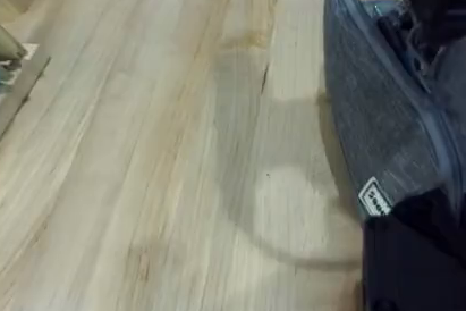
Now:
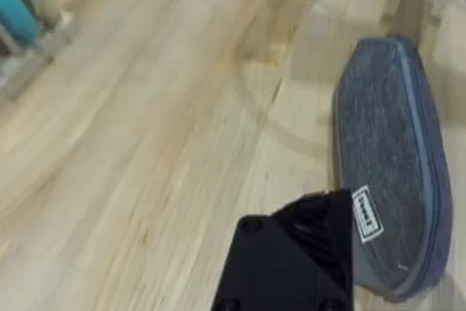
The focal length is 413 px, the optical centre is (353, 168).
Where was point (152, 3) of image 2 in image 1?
[119, 11]
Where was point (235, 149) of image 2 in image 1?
[229, 152]
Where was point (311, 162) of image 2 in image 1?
[314, 151]
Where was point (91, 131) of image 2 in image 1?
[75, 165]
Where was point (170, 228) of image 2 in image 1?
[173, 257]
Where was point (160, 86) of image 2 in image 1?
[139, 100]
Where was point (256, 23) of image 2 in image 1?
[232, 4]
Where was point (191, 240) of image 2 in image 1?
[196, 265]
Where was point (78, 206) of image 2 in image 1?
[74, 250]
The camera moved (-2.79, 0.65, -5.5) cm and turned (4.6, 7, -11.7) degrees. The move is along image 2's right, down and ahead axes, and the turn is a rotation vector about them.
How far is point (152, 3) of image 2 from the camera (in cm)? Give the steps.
Match in image 1: (119, 11)
Lens distortion: small
With the camera's turn undone = (119, 11) rotated by (-4.6, -7, 11.7) degrees = (93, -13)
Parallax in x = 93 - 152 = -59 px
Pixels from centre = 93 - 353 = -260 px
Depth = (focal length × move right - pixels from centre × move ahead) / parallax = (413 × (-2.79) - (-260) × (-5.5)) / (-59) = (-1152.27 - 1430) / (-59) = -2582.27 / (-59) = 43.8 cm
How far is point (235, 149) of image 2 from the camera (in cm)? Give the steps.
Match in image 1: (229, 152)
Lens distortion: small
With the camera's turn undone = (229, 152) rotated by (-4.6, -7, 11.7) degrees = (175, 154)
Parallax in x = 175 - 235 = -60 px
Pixels from centre = 175 - 353 = -178 px
Depth = (focal length × move right - pixels from centre × move ahead) / parallax = (413 × (-2.79) - (-178) × (-5.5)) / (-60) = (-1152.27 - 979) / (-60) = -2131.27 / (-60) = 35.5 cm
